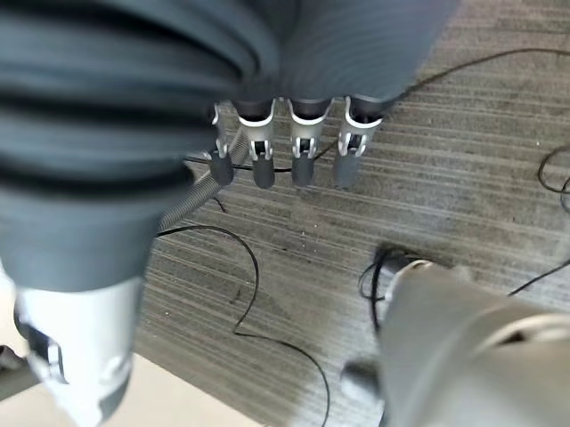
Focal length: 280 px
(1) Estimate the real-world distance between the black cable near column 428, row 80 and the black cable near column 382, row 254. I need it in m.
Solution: 0.313
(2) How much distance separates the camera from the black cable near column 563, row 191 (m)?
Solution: 0.431
